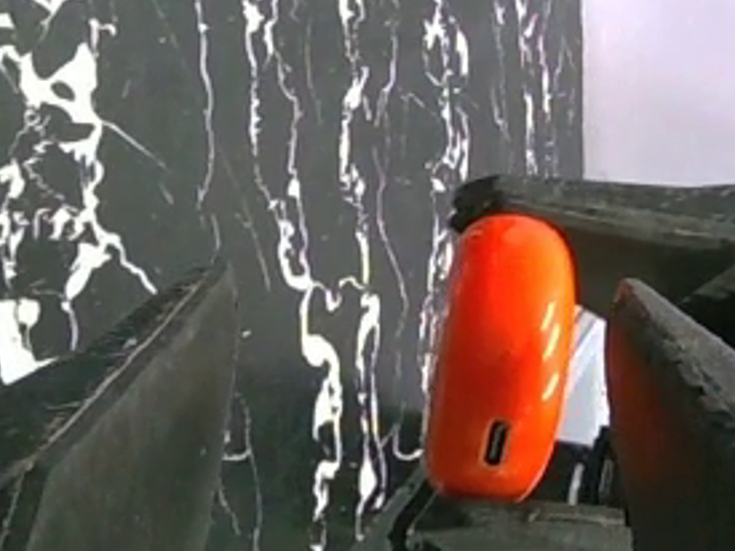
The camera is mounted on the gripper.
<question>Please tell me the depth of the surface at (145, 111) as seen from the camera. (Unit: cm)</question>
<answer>31.5</answer>
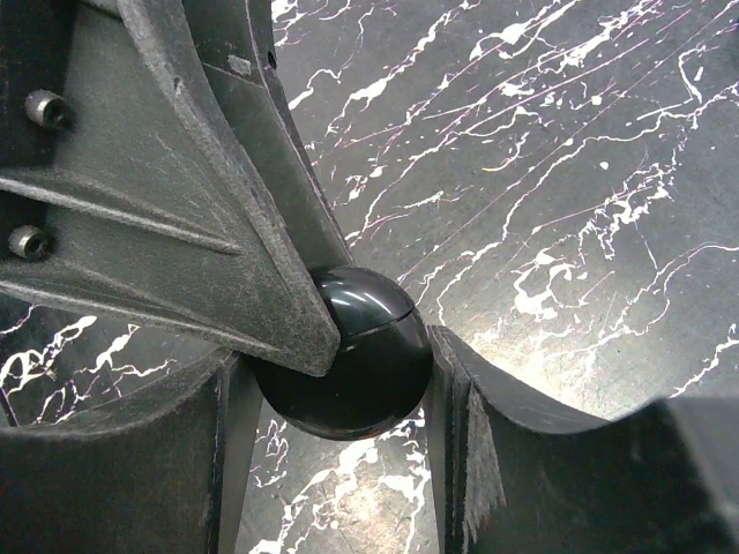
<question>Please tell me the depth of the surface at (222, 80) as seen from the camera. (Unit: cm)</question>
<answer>12.1</answer>
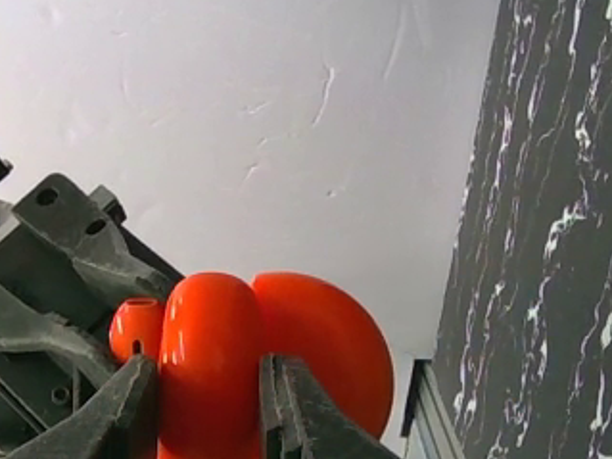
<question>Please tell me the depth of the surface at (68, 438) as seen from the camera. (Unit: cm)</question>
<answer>9.3</answer>
